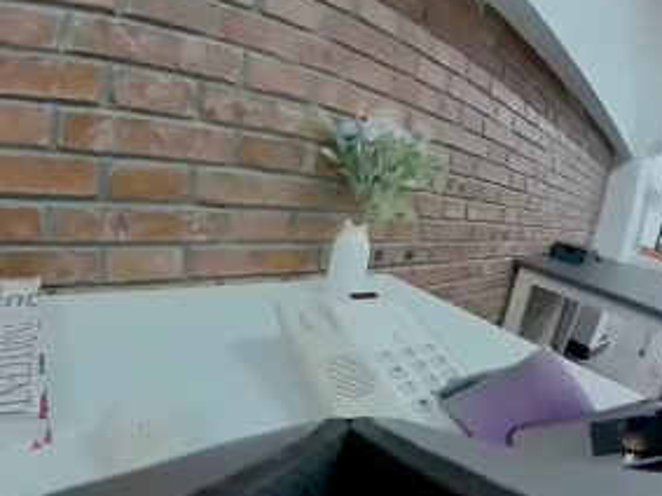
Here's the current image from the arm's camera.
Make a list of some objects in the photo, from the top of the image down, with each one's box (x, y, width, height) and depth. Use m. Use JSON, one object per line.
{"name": "flower bouquet", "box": [320, 115, 120, 182], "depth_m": 0.552}
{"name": "white flower vase", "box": [325, 220, 45, 79], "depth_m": 0.556}
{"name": "white telephone", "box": [276, 295, 185, 135], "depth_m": 0.312}
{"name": "purple cloth", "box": [442, 349, 152, 96], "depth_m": 0.207}

